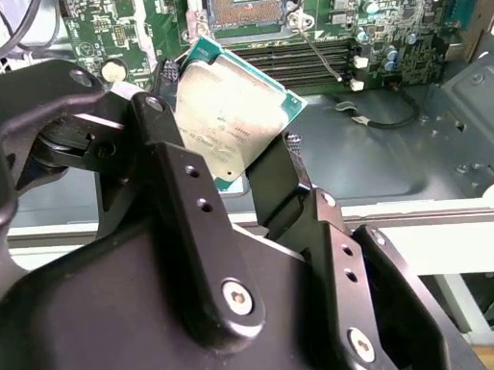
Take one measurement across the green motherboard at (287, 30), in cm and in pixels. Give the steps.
True span: about 30.5 cm
Opposite edges: (67, 30), (463, 30)
Apparent span = 463 - 67 = 396 px
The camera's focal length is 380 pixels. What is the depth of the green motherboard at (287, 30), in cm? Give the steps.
Depth = focal length * true span / apparent span = 380 * 30.5 / 396 = 29.3 cm
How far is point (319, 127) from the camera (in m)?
0.308
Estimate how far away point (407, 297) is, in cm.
10.7
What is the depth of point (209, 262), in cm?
7.0
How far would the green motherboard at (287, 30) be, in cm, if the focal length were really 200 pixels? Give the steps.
Depth = focal length * true span / apparent span = 200 * 30.5 / 396 = 15.4 cm
